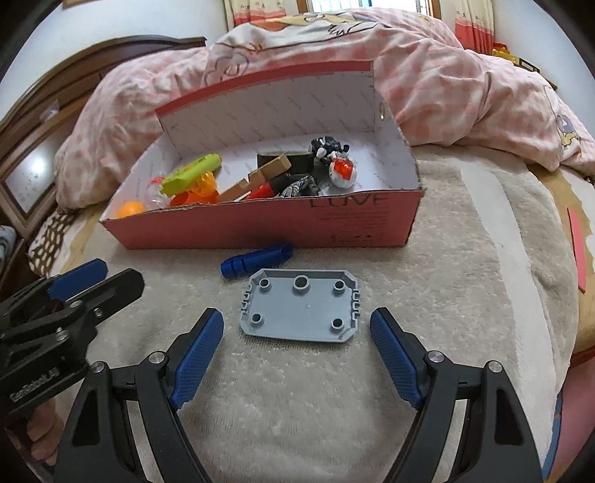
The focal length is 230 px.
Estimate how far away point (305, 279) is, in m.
0.138
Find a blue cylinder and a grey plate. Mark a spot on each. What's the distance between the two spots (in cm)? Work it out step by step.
Blue cylinder: pixel (257, 261), depth ≈ 14.9 cm
Grey plate: pixel (301, 310), depth ≈ 12.9 cm
Difference across the image ≈ 4.0 cm
Depth difference = 14.9 - 12.9 = 2.0 cm
Straight-line distance = sqrt(difference across the image^2 + depth difference^2) = sqrt(4.0^2 + 2.0^2) = 4.5 cm
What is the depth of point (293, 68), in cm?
18.3
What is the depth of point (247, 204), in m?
0.129
